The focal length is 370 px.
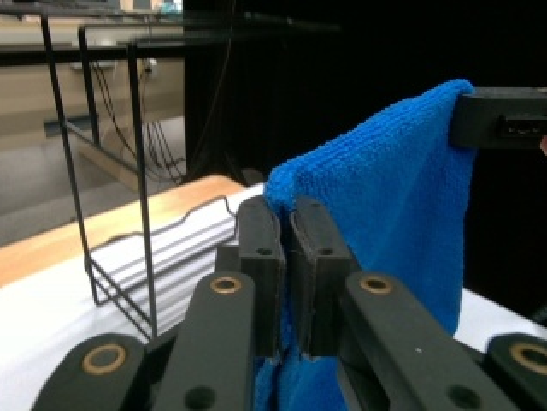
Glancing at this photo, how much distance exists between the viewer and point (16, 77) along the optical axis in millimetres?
1152

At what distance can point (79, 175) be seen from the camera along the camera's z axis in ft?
5.819

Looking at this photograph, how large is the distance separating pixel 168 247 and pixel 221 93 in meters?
1.099

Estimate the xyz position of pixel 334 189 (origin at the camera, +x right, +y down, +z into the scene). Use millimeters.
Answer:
(21, -6, 132)

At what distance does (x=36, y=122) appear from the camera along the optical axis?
4.132 ft

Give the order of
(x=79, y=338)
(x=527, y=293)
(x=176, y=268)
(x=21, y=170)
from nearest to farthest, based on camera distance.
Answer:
1. (x=79, y=338)
2. (x=176, y=268)
3. (x=527, y=293)
4. (x=21, y=170)

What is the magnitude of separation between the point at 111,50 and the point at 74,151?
1.151m

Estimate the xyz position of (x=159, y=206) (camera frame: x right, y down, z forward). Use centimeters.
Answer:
(-17.6, 0.1, 55.9)

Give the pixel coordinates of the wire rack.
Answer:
(110, 197)

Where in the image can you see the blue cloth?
(383, 214)

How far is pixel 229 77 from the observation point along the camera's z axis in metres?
1.439

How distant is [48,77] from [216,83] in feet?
1.951

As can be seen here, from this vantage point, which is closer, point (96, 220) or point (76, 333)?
point (76, 333)

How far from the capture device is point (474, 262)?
4.141 feet

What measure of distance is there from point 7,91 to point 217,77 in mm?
722

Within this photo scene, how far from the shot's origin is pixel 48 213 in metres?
1.474

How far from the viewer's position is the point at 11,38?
1.059 metres

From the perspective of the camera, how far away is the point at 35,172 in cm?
174.2

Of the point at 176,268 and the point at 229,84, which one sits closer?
the point at 176,268
